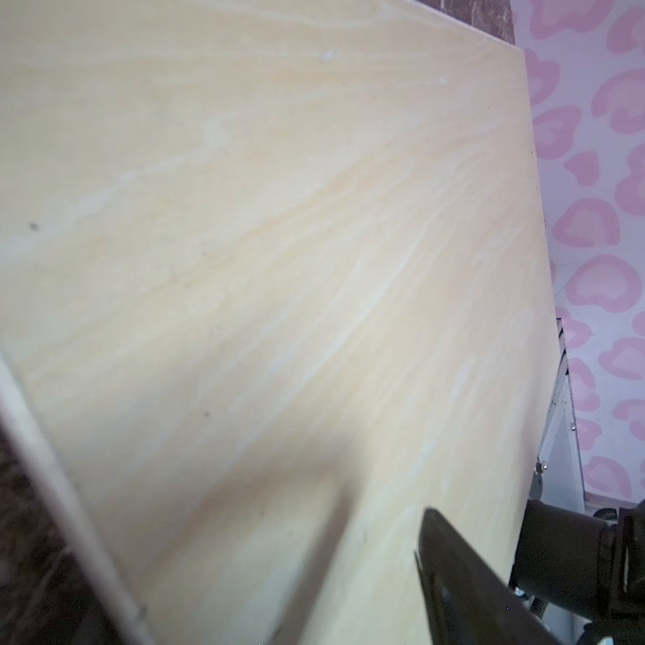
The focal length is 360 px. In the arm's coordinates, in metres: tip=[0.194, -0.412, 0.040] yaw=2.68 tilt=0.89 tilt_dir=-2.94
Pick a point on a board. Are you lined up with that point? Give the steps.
Board: pixel (234, 252)
Spot straight below the gripper: (293, 525)
Offset right in the picture ≈ -0.024 m
Offset up in the picture ≈ 0.063 m
Picture right, in the arm's axes = (cos(yaw), sin(yaw)) = (cos(2.68), sin(2.68)) = (-0.895, 0.445)
Picture up, in the arm's axes = (-sin(yaw), cos(yaw)) = (-0.445, -0.895)
Move = offset right * picture right + offset up * picture up = -0.024 * (-0.895, 0.445) + 0.063 * (-0.445, -0.895) = (-0.007, -0.067) m
Target = tip + move = (0.194, -0.412) + (-0.007, -0.067) = (0.187, -0.479) m
Distance to move = sqrt((-0.007)^2 + (-0.067)^2) = 0.067 m
Lined up (within 0.02 m)? 0.067 >= 0.02, so no
